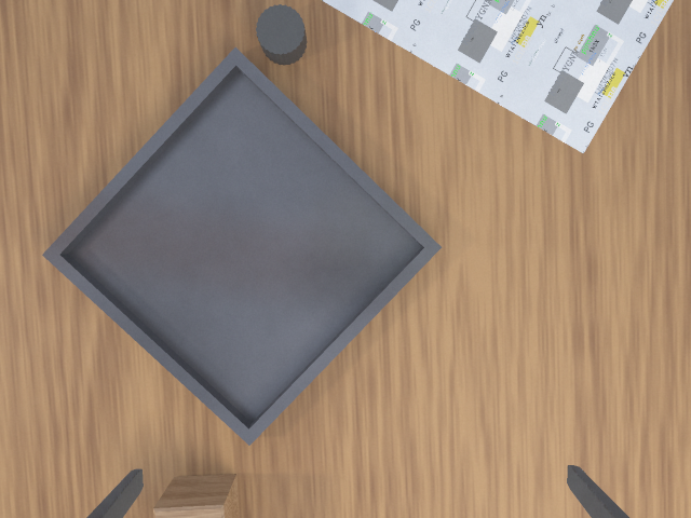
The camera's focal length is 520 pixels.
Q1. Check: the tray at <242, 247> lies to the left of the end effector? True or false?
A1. true

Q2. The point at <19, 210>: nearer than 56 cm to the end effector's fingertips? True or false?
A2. true

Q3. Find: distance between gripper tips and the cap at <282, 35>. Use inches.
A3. about 9.6 in

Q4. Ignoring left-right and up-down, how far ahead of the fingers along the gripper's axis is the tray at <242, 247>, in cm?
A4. about 19.2 cm

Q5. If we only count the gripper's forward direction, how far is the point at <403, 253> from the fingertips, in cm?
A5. about 19.3 cm

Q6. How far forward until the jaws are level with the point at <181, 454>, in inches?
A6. about 7.4 in

